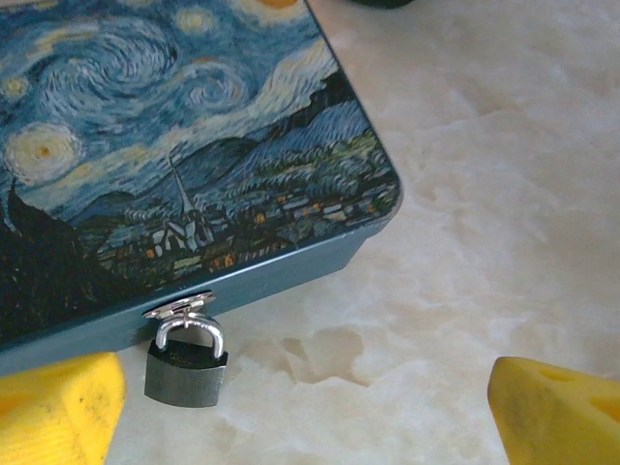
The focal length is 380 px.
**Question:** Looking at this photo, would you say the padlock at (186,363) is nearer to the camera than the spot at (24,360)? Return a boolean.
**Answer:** false

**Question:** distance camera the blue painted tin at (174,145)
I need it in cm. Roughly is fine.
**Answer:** about 13 cm

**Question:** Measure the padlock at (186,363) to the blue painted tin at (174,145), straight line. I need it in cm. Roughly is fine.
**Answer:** about 8 cm

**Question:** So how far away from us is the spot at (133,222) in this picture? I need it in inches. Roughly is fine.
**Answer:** about 5 in

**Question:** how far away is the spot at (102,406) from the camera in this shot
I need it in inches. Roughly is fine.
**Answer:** about 3 in

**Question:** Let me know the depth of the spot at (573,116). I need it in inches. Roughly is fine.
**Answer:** about 10 in

